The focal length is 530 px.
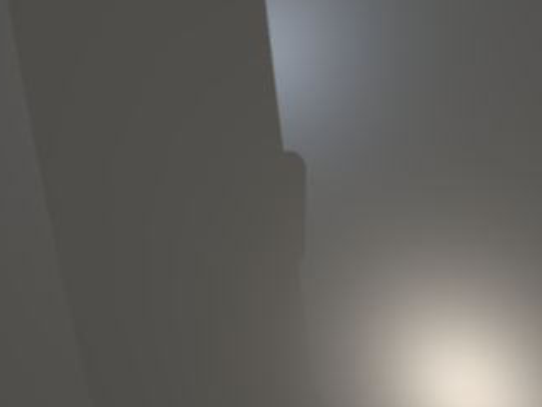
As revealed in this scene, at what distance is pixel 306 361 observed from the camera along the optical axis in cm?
20.4

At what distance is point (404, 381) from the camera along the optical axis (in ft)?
0.676

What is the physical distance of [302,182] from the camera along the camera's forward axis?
0.635ft

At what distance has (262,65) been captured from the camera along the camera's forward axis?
0.614ft

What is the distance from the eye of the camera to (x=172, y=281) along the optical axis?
197 mm
